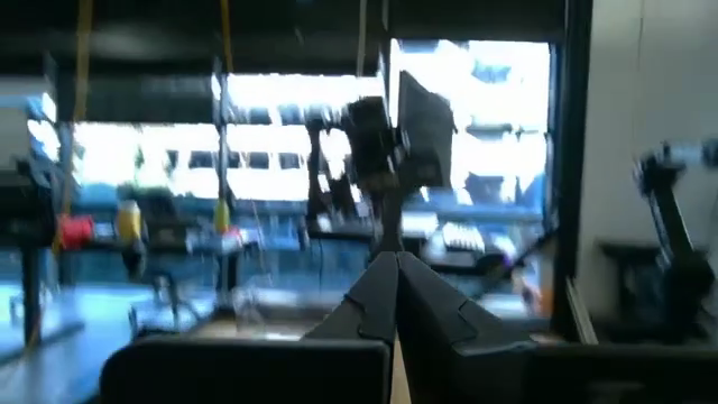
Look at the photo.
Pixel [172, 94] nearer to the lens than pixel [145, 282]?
No.
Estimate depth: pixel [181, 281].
About 2.96 m.
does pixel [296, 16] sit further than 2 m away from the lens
Yes.
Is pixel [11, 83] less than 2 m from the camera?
No.
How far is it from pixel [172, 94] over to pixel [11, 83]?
About 1.30 m.
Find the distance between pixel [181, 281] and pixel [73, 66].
About 2.26 m.
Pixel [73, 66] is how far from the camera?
About 3.31 m.
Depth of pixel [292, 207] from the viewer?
About 3.59 m.
